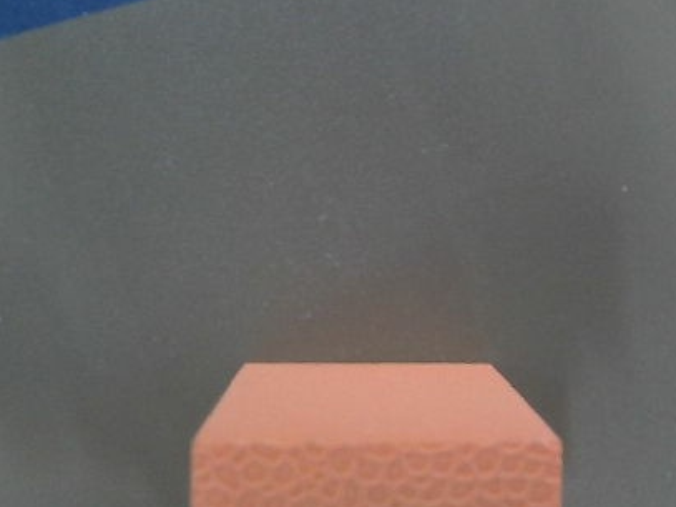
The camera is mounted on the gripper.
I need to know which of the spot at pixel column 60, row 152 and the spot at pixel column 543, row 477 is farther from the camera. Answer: the spot at pixel column 60, row 152
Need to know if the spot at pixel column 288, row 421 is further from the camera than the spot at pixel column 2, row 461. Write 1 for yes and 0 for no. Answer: 0
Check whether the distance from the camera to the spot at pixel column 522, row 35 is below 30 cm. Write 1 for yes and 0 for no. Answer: 1
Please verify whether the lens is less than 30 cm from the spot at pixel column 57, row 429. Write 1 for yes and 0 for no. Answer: 1
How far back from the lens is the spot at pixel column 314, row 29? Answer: around 18.4 cm
